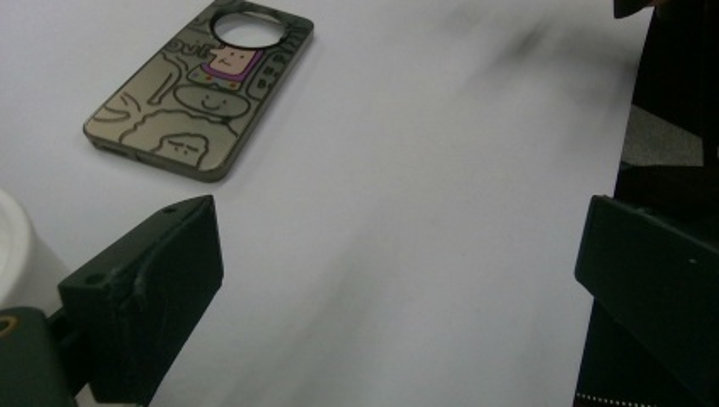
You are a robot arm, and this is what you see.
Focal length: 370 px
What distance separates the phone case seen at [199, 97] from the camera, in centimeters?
21.5 centimeters.
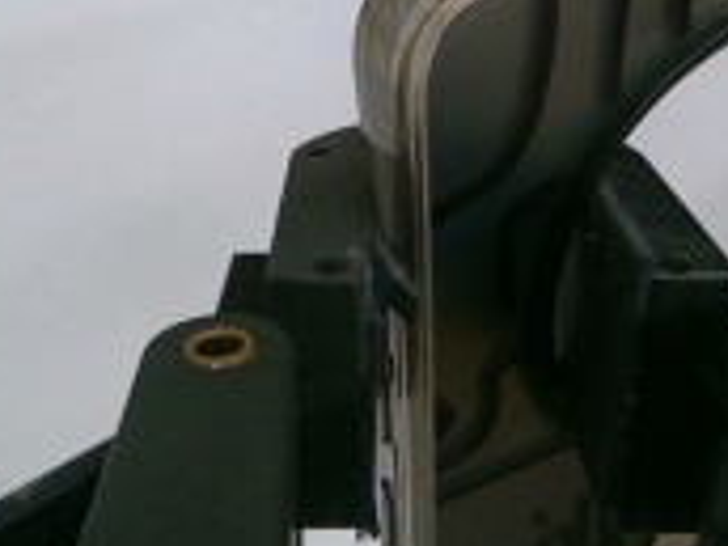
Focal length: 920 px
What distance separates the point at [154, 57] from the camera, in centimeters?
35.1 centimeters.
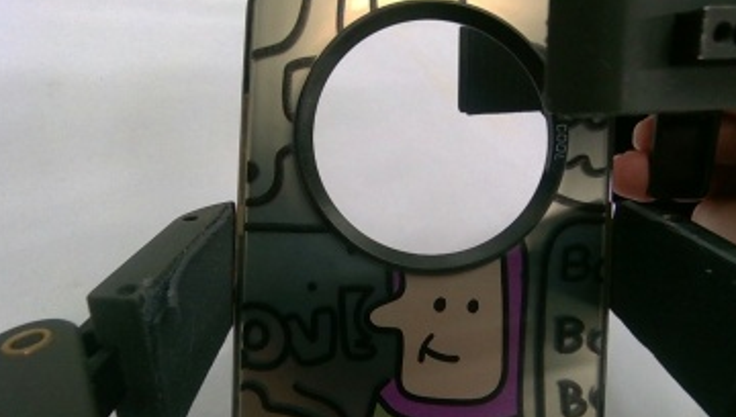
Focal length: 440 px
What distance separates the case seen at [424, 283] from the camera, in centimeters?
8.5 centimeters.
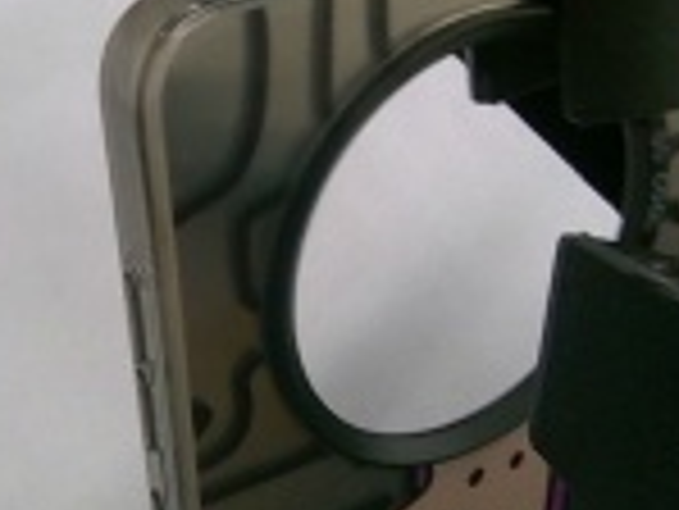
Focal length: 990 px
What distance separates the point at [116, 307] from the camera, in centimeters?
26.3 centimeters.
